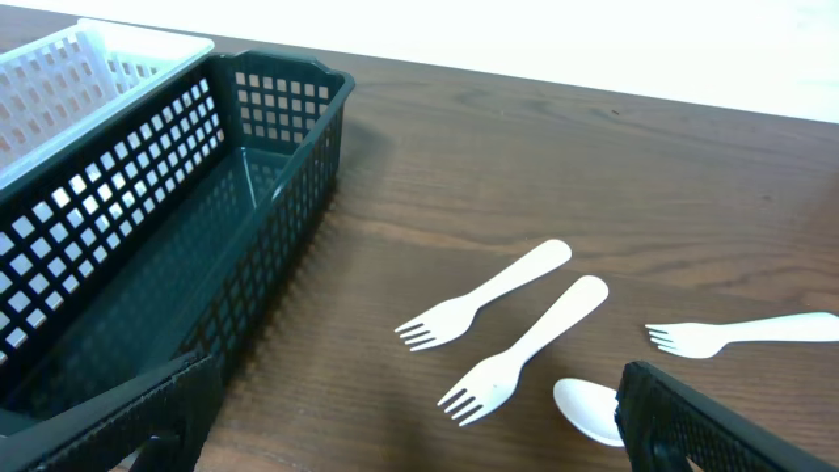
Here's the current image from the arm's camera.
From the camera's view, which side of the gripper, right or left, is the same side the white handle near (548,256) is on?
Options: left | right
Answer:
right
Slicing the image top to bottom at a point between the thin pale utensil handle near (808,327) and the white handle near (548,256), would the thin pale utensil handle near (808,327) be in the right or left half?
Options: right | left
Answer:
right
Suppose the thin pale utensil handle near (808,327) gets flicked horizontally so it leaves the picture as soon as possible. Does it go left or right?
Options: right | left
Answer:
right
